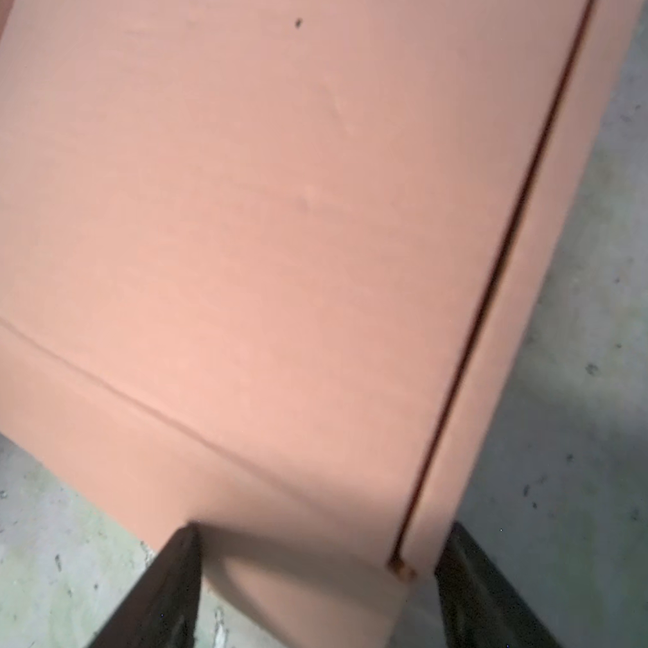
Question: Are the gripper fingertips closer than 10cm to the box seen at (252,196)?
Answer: yes

